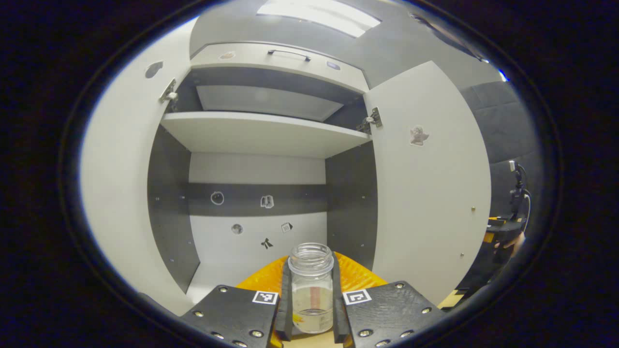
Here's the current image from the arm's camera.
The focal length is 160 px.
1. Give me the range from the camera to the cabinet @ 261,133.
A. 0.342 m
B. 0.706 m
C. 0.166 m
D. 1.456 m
A.
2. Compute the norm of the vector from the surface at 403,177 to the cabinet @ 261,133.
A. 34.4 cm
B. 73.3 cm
A.
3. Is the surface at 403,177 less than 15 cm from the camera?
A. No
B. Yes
A.
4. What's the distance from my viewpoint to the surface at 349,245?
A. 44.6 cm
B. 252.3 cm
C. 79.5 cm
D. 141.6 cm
A.
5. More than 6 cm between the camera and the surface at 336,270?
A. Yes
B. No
A.
